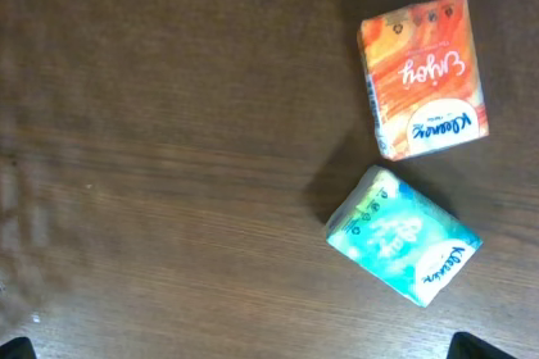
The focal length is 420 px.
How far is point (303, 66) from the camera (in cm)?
24.5
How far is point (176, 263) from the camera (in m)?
0.281
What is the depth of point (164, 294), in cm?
28.7
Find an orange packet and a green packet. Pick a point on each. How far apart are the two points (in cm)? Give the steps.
Orange packet: pixel (416, 42), depth ≈ 21.1 cm
Green packet: pixel (390, 230), depth ≈ 23.5 cm
Offset across the image ≈ 9.7 cm
Depth offset = 23.5 − 21.1 = 2.4 cm
Straight-line distance = √(offset across the image² + depth offset²) = √(9.7² + 2.4²) = 10.0 cm
